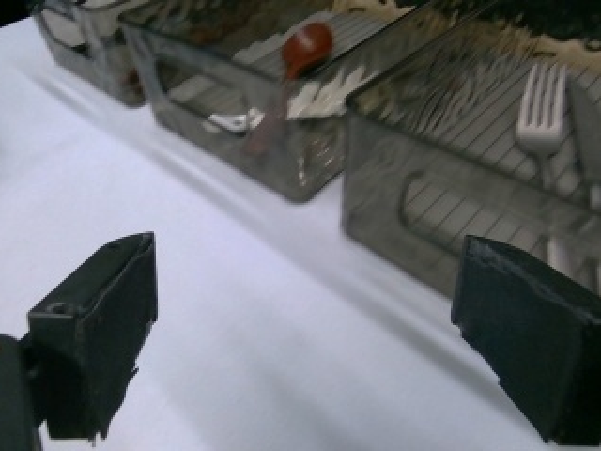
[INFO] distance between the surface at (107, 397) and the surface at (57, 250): 18.7 cm.
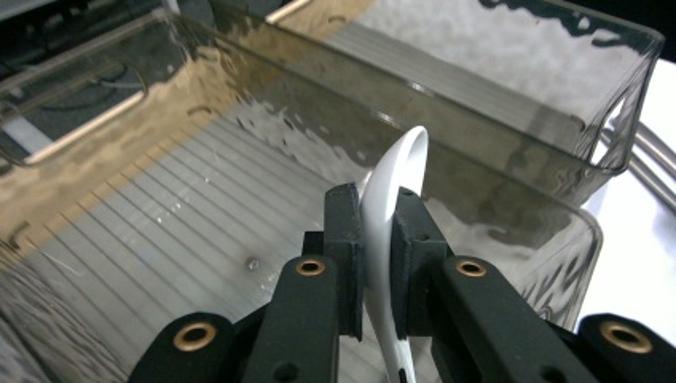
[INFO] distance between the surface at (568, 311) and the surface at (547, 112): 22.8 cm.
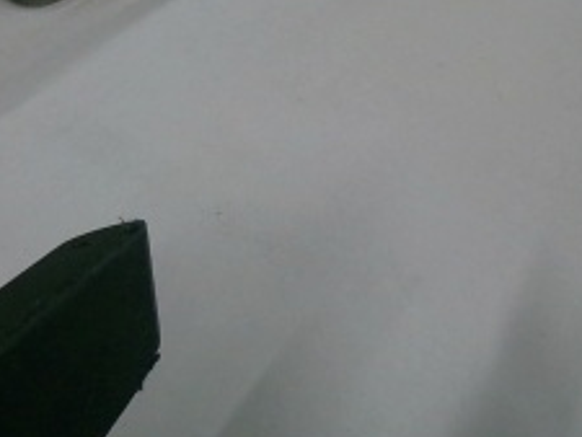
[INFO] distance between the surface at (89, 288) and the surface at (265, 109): 11.6 cm.
